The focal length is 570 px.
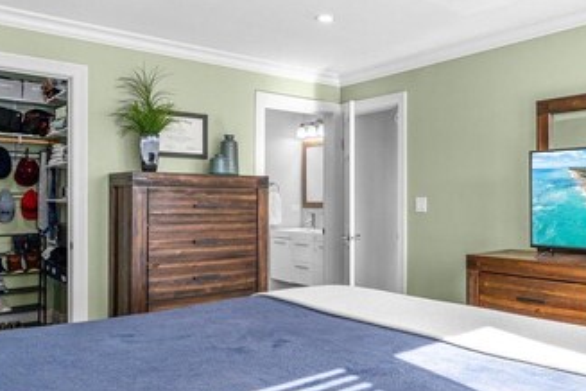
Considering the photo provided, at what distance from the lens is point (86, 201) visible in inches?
170

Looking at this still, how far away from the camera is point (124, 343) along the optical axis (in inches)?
72.5

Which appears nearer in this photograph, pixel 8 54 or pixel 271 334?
pixel 271 334

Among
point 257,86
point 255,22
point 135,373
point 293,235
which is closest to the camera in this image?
point 135,373

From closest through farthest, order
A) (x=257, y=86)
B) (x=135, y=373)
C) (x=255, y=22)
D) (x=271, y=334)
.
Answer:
(x=135, y=373)
(x=271, y=334)
(x=255, y=22)
(x=257, y=86)

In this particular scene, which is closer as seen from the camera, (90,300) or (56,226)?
(90,300)

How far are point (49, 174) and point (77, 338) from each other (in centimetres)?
396

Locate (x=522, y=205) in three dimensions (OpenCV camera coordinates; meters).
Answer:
(1.56, 0.06, 3.65)

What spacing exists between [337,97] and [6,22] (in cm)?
265

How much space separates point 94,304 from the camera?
434 cm

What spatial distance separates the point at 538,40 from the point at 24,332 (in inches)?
130

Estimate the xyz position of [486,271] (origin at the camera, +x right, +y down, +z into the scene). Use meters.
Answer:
(1.17, 0.46, 3.26)

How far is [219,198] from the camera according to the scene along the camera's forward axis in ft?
14.1

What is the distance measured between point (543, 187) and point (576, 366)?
7.27 ft

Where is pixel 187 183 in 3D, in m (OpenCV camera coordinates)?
(-0.69, -0.07, 4.15)

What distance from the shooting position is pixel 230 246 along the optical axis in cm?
431

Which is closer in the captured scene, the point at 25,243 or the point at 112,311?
the point at 112,311

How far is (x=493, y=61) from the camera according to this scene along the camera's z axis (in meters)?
3.93

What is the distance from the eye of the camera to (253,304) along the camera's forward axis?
2.39 m

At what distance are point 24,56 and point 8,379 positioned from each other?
3123mm

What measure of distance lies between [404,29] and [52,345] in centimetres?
306

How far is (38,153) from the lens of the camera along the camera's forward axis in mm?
5725

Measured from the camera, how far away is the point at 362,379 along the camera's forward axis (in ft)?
4.29
